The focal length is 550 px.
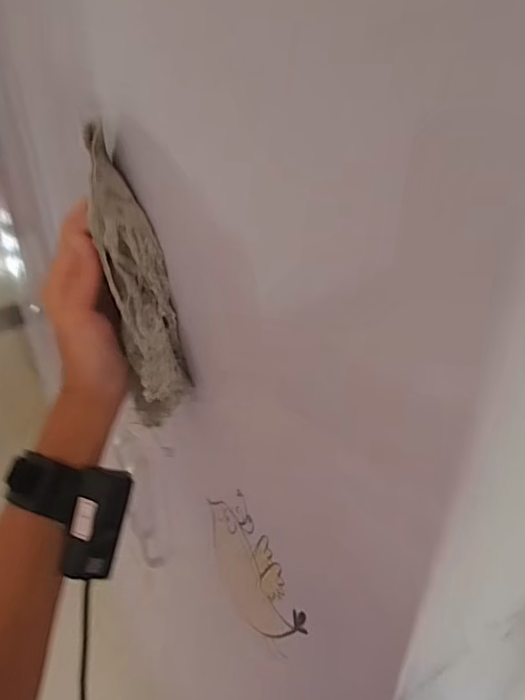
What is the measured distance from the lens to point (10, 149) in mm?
1910

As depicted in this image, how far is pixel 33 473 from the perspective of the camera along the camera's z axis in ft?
1.143

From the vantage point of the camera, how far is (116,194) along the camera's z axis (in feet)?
1.130

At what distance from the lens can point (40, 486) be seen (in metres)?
0.347

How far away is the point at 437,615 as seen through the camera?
91.8 centimetres

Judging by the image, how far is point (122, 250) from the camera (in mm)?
346

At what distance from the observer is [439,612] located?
0.921m

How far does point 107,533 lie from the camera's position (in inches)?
13.21

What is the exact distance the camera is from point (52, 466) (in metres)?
0.350

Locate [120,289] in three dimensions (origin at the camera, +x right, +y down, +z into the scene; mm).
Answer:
(-96, -40, 353)
